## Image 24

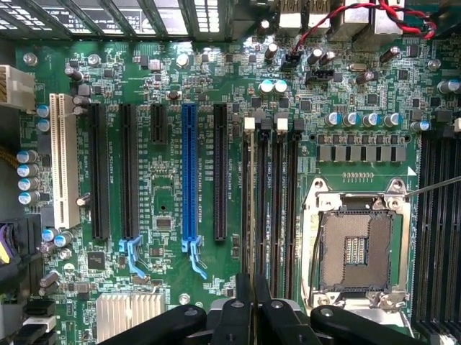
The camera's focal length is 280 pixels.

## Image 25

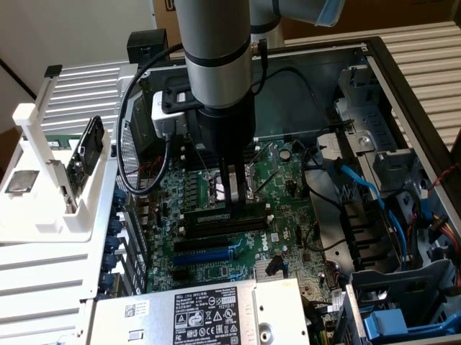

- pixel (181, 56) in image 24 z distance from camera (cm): 19.0
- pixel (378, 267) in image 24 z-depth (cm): 20.2
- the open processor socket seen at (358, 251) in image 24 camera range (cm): 20.1
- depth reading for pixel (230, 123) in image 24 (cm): 19.4
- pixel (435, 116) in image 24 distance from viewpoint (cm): 19.3
